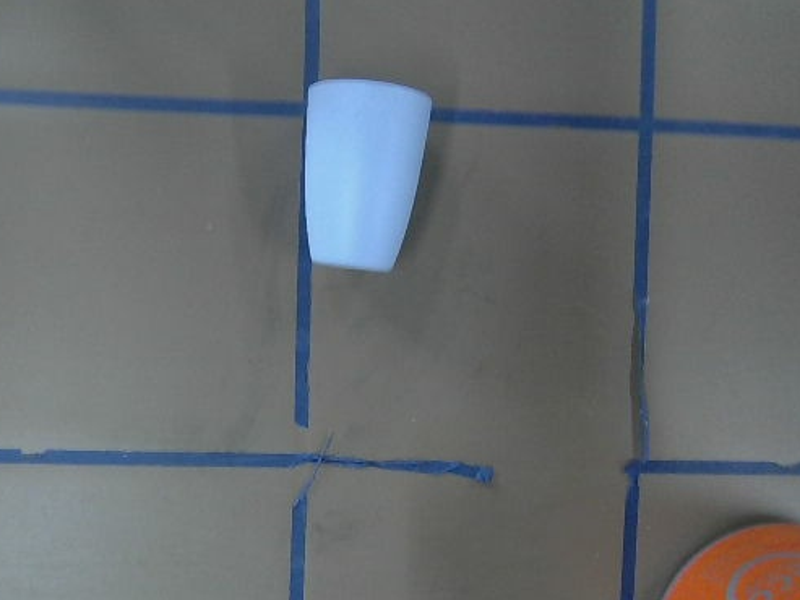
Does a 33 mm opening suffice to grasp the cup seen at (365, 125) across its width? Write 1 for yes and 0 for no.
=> 0
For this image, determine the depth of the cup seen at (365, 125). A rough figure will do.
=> 44 cm
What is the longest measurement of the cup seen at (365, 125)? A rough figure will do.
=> 11 cm
